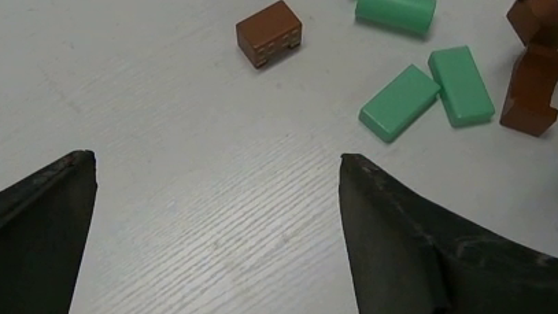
**Question:** If tape were laid horizontally from the left edge of the picture, which would it reach using less tape, the small brown block at 269,33 or the green bar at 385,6?
**Answer:** the small brown block

**Question:** In the camera image, does the green bar fail to be on the gripper's right?
**Answer:** no

**Question:** Sliding the green block at 391,111 toward the small brown block at 269,33? Push it left or right, as the camera sees it?
**Answer:** left

